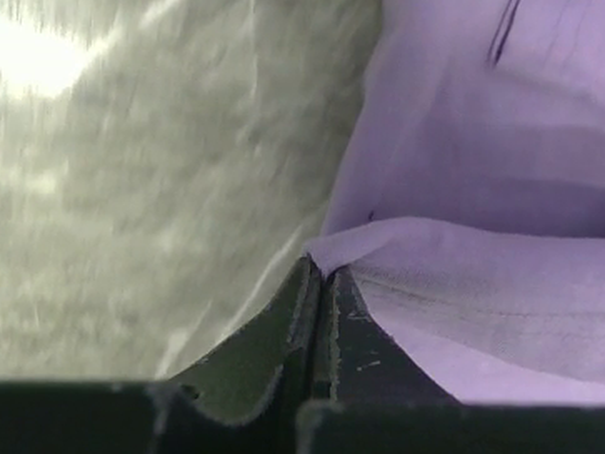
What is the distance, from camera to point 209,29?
161 millimetres

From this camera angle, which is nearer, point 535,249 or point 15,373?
point 535,249

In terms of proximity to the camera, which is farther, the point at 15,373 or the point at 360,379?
the point at 15,373

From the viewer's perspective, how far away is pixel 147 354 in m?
0.214

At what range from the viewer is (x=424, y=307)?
0.567 feet

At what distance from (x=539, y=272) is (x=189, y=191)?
0.099 meters

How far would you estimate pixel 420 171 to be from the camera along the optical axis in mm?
184

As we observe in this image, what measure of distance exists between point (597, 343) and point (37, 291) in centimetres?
16.2

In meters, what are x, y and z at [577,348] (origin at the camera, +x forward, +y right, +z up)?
(0.182, 0.079, -0.035)

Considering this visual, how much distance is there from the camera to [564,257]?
175mm

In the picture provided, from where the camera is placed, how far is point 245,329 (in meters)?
0.102

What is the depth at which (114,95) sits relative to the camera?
0.167 m

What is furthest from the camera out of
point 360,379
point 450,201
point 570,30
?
point 450,201

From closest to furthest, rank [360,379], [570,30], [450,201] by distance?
[360,379] → [570,30] → [450,201]

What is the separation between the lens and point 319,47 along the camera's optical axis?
16.8 centimetres

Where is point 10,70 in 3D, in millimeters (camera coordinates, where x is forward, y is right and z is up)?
(159, -69, 37)

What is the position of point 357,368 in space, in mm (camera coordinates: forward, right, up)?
(87, 7, -18)

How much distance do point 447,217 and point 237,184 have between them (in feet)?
0.205

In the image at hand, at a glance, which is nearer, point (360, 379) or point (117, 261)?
point (360, 379)

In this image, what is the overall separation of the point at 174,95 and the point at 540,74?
0.320 feet

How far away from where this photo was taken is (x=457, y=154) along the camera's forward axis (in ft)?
0.602

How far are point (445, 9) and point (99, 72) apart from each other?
0.087 metres

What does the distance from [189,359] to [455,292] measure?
94mm
